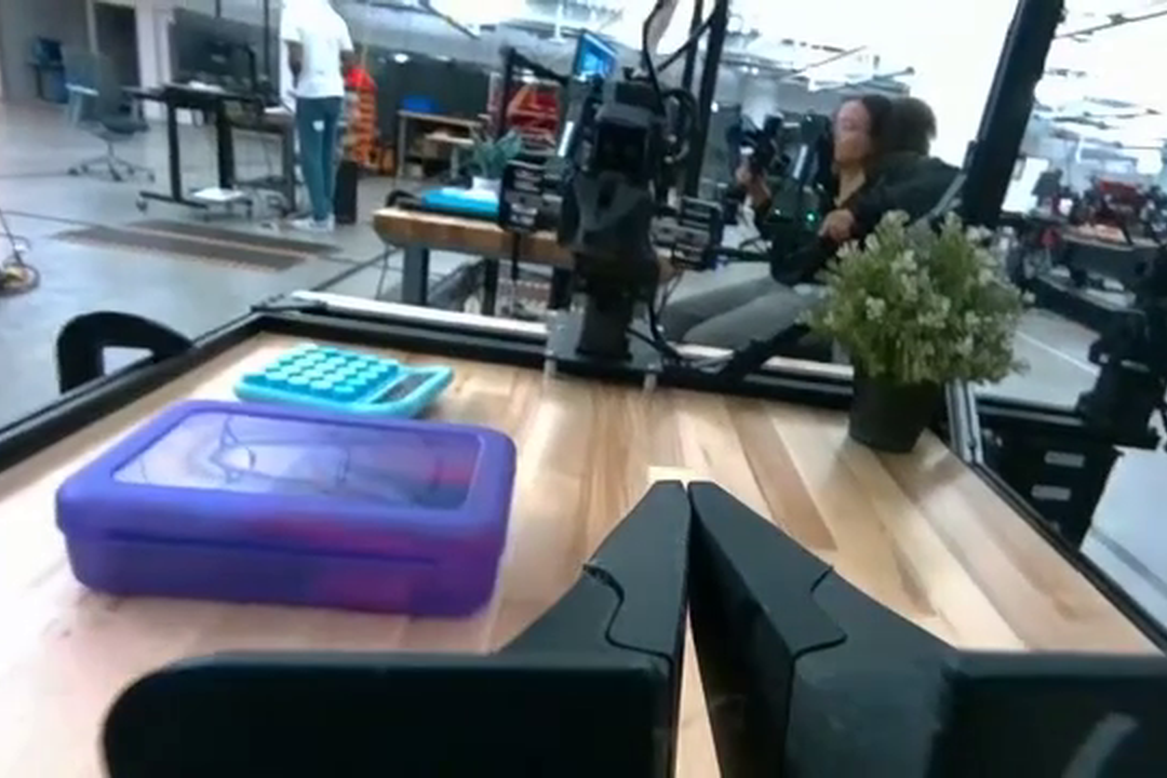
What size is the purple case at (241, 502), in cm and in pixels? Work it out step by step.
Physical span ~ 21.5 cm
Edge pixels: (59, 489), (505, 521)
Span in the image = sqrt((505 - 59)**2 + (521 - 489)**2) = 447 px
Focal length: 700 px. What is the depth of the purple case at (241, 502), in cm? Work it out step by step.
Depth = focal length * physical span / span in the image = 700 * 21.5 / 447 = 33.7 cm
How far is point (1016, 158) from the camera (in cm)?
69.8
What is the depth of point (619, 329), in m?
0.768
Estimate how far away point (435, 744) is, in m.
0.035
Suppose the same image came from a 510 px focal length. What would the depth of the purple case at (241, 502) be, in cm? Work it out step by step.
Depth = focal length * physical span / span in the image = 510 * 21.5 / 447 = 24.5 cm
